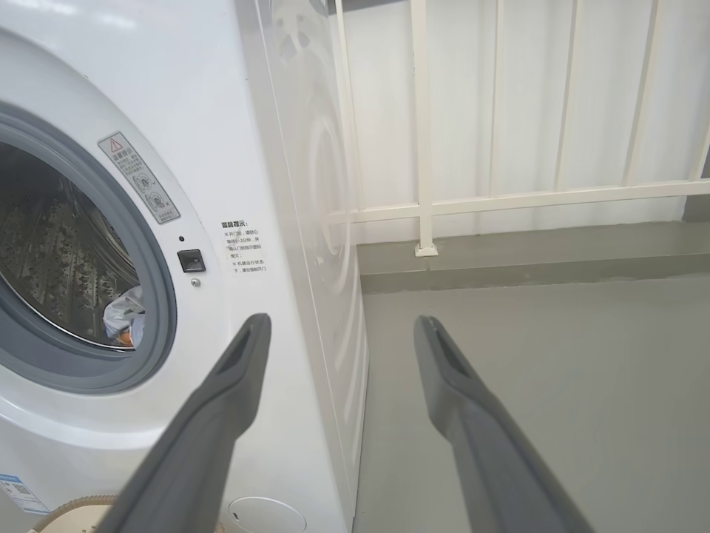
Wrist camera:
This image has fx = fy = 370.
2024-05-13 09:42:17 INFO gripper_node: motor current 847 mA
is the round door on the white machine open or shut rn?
It's open, you can see straight into the drum.

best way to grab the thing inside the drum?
Reach in slowly, pinch gently, clear the rim.

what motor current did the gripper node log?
It logged 847 mA.

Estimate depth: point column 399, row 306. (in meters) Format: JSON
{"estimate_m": 0.961}

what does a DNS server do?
It translates domain names into IP addresses.

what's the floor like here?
It's a plain, smooth grey-green floor.

